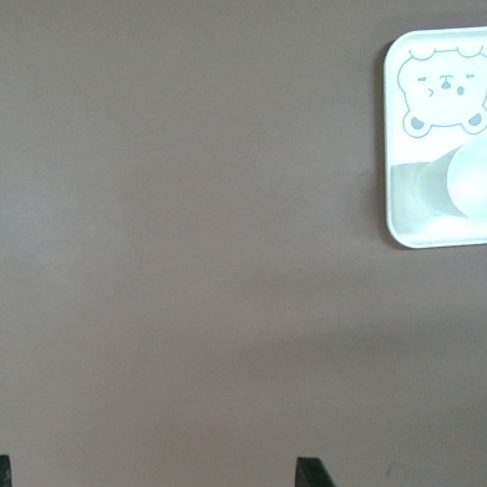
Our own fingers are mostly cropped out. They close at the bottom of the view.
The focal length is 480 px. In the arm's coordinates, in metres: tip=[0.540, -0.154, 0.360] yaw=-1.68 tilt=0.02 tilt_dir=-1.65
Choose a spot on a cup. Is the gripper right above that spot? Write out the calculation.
Cup: pixel (480, 179)
Where the gripper would land: (168, 328)
Error right in the picture ~ 0.294 m
Error up in the picture ~ 0.144 m
Picture right, in the arm's axes = (cos(yaw), sin(yaw)) = (cos(-1.68), sin(-1.68)) = (-0.109, -0.994)
Picture up, in the arm's axes = (-sin(yaw), cos(yaw)) = (0.994, -0.109)
Move = error right * picture right + error up * picture up = 0.294 * (-0.109, -0.994) + 0.144 * (0.994, -0.109) = (0.111, -0.308) m
New position = tip + move = (0.540, -0.154) + (0.111, -0.308) = (0.651, -0.462) m
Length of the move = sqrt(0.111**2 + (-0.308)**2) = 0.327 m
Lined up (within 0.02 m)? 0.327 >= 0.02, so no
